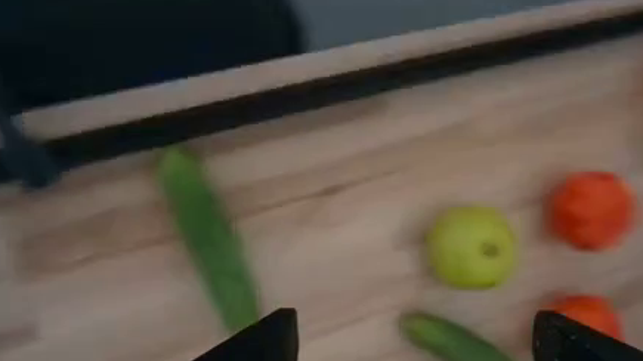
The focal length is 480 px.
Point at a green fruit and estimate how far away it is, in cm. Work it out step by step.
Location: (470, 240)
Edges: (427, 247), (515, 247)
Span in the image = 515 - 427 = 88 px
True span ≈ 6.9 cm
Depth = focal length * true span / span in the image = 480 * 6.9 / 88 = 37.6 cm
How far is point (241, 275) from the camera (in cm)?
34.1
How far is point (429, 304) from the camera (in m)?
0.429
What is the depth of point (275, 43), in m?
0.350
